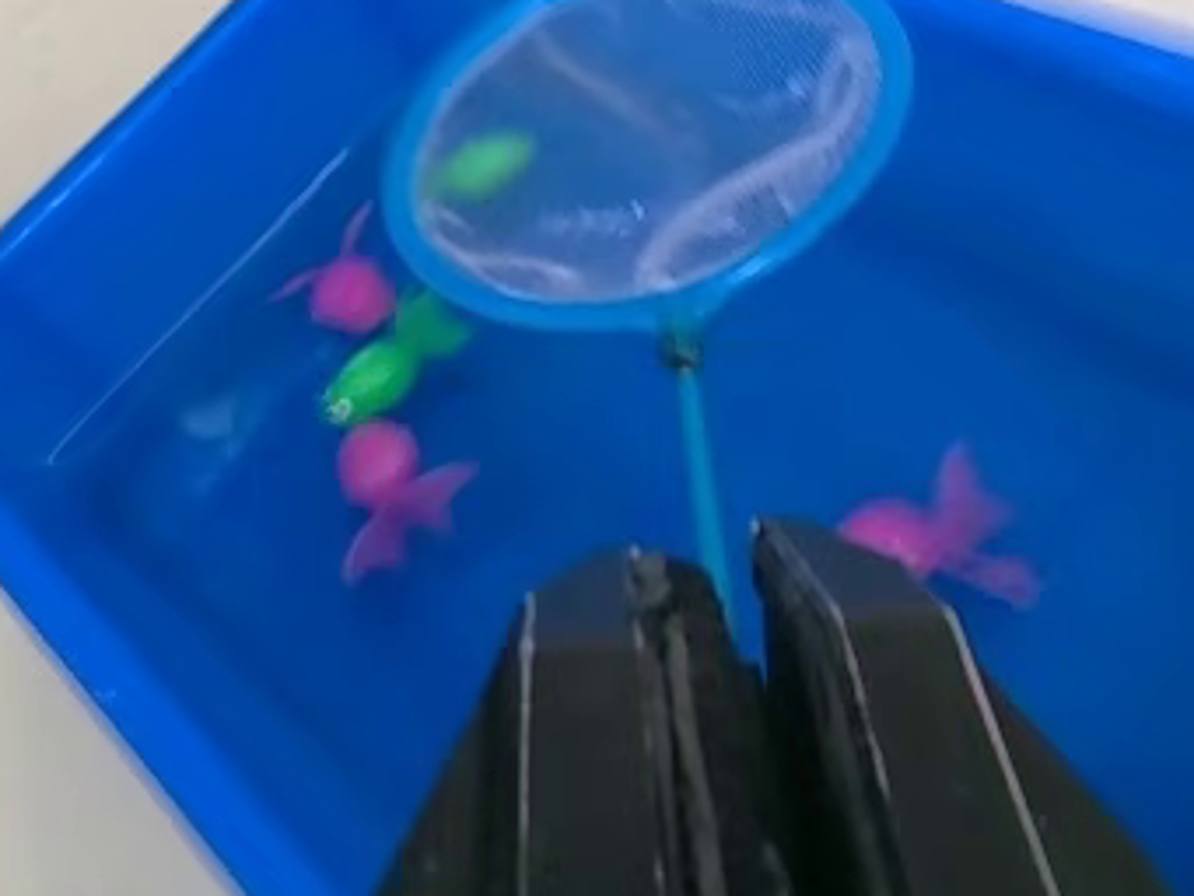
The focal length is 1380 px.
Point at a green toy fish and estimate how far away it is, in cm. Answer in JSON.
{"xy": [428, 330], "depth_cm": 31.8}
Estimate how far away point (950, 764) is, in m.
0.06
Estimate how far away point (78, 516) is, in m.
0.32
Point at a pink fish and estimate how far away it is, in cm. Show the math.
Position in the image: (383, 477)
Edges: (346, 582), (415, 444)
Apparent span = √((415 - 346)² + (582 - 444)²) = 154 px
Actual span ≈ 3.3 cm
Depth = focal length × actual span / apparent span = 1380 × 3.3 / 154 = 29.6 cm
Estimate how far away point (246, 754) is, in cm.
22.3
